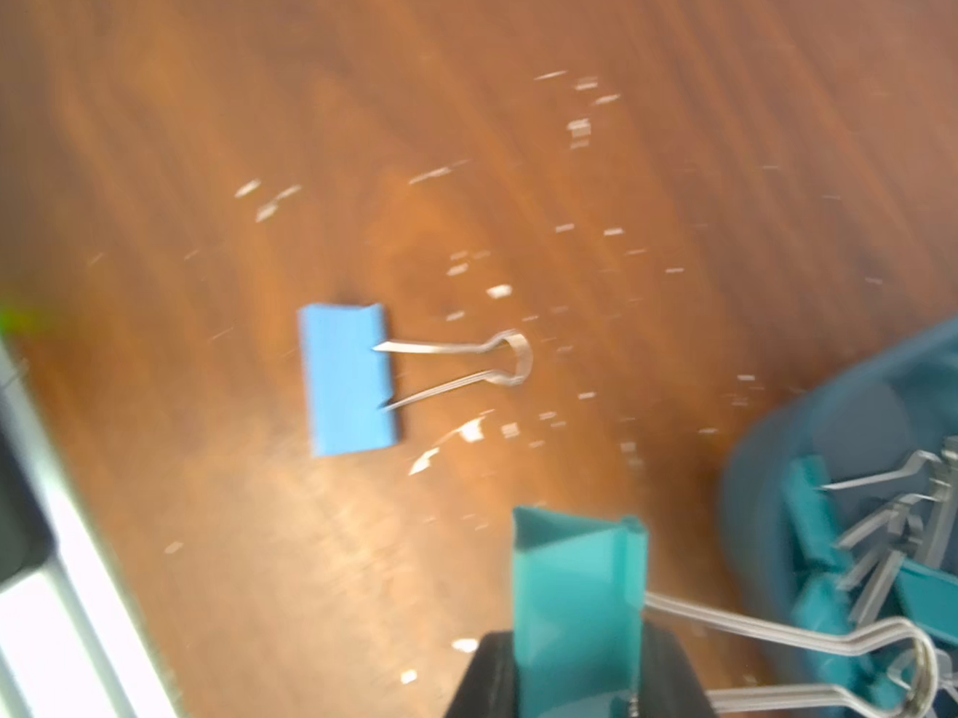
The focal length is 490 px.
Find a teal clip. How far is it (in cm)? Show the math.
Position in the image: (579, 559)
Edges: (516, 661), (640, 663)
Span in pixels = √((640 − 516)² + (663 − 661)²) = 124 px
Physical span ≈ 2.2 cm
Depth = focal length × physical span / span in pixels = 490 × 2.2 / 124 = 8.7 cm
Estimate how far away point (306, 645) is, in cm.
18.5
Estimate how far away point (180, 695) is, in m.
0.179
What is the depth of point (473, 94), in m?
0.219
